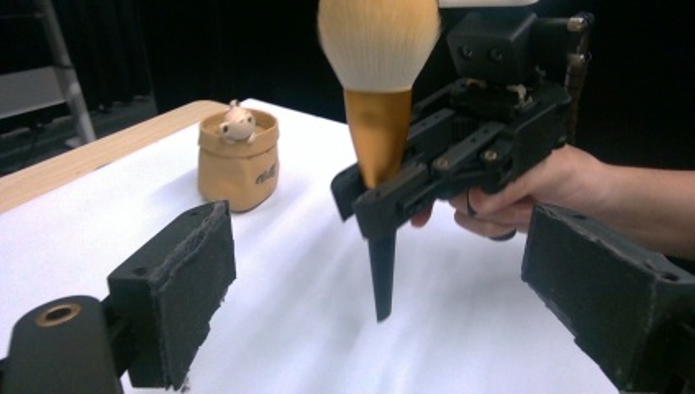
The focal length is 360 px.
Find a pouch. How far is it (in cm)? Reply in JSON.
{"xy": [236, 164], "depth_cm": 32.3}
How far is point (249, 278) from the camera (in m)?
0.285
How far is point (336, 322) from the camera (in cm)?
26.1
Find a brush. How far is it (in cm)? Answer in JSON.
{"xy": [377, 140], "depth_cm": 15.9}
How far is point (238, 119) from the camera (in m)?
0.297
